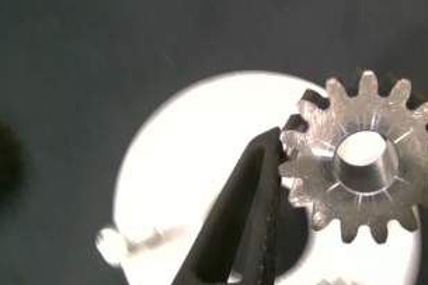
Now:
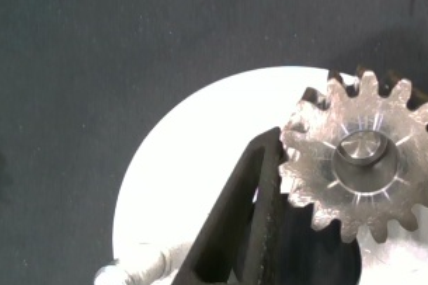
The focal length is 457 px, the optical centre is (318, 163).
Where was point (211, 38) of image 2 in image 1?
[196, 59]
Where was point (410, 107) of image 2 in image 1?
on the gripper
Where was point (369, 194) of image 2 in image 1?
moved
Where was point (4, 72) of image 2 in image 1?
[36, 89]
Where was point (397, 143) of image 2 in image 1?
moved
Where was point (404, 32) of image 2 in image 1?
[344, 50]
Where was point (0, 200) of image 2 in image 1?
[28, 192]
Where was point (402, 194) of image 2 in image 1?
moved
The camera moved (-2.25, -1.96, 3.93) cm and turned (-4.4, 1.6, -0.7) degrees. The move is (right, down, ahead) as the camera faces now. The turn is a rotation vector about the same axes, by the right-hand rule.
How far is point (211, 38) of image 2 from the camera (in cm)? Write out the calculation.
In image 1: (196, 59)
Lens distortion: small
Corrected for the turn = (196, 59) rotated by (4.4, -1.6, 0.7) degrees = (181, 19)
Shift in x = 181 - 211 = -30 px
Pixels from centre = 181 - 318 = -137 px
Depth = (focal length × move right - pixels from centre × move ahead) / shift = (457 × (-2.25) - (-137) × 3.93) / (-30) = (-1028.25 - (-538.41)) / (-30) = -489.84 / (-30) = 16.3 cm
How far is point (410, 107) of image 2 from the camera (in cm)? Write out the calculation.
In image 1: it moves with the camera, so can't triangulate
Depth by eye ≈ 10.7 cm
